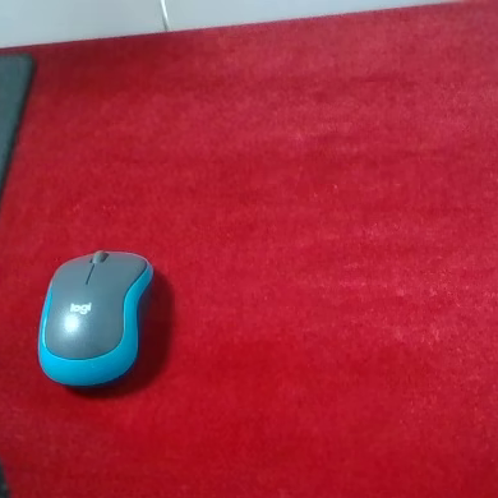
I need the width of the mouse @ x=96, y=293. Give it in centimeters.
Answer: 5.4 cm
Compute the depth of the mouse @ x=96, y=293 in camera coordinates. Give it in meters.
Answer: 0.425 m
